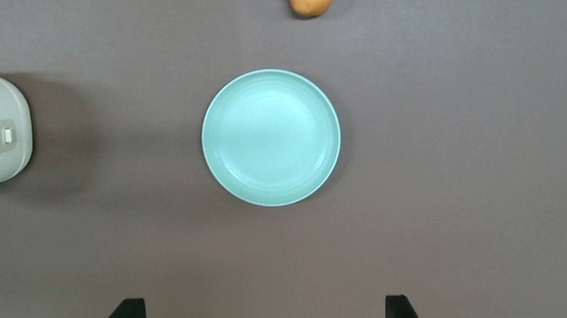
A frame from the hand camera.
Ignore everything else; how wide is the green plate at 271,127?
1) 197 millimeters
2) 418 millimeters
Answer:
1
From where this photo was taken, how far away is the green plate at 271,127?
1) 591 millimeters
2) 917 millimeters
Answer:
1
